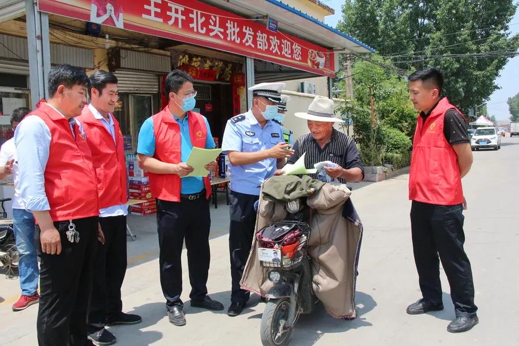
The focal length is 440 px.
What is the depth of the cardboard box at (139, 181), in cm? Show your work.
Opposite edges: (128, 180), (148, 181)
Actual size ~ 35.4 cm
Apparent size = sqrt((148 - 128)**2 + (181 - 180)**2) = 20 px
Depth = focal length * actual size / apparent size = 440 * 35.4 / 20 = 778.8 cm
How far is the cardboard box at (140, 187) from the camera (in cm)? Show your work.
Opposite edges: (129, 186), (150, 187)
Actual size ~ 36.5 cm
Apparent size = sqrt((150 - 129)**2 + (187 - 186)**2) = 21 px
Depth = focal length * actual size / apparent size = 440 * 36.5 / 21 = 764.8 cm
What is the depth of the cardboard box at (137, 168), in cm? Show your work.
Opposite edges: (128, 172), (147, 172)
Actual size ~ 33.6 cm
Apparent size = 147 - 128 = 19 px
Depth = focal length * actual size / apparent size = 440 * 33.6 / 19 = 778.1 cm
